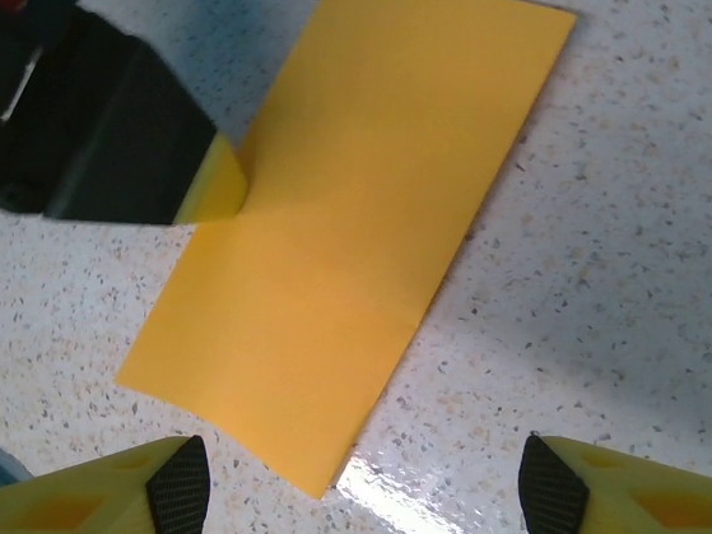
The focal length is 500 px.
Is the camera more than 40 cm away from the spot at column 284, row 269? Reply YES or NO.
NO.
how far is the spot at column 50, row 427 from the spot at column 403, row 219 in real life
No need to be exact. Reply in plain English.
Measured point to point, the spot at column 403, row 219 and the spot at column 50, row 427 are 22 cm apart.
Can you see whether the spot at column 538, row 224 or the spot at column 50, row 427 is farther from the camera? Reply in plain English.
Between the spot at column 50, row 427 and the spot at column 538, row 224, the one that lies farther from the camera is the spot at column 50, row 427.
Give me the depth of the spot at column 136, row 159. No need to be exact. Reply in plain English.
The range from the camera to the spot at column 136, row 159 is 15 cm.
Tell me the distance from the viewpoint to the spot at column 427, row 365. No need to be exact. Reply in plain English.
The spot at column 427, row 365 sits 19 cm from the camera.
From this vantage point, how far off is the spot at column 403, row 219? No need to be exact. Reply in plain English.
From where the picture was taken, the spot at column 403, row 219 is about 20 cm away.
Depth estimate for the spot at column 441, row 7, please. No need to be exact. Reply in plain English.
The range from the camera to the spot at column 441, row 7 is 20 cm.
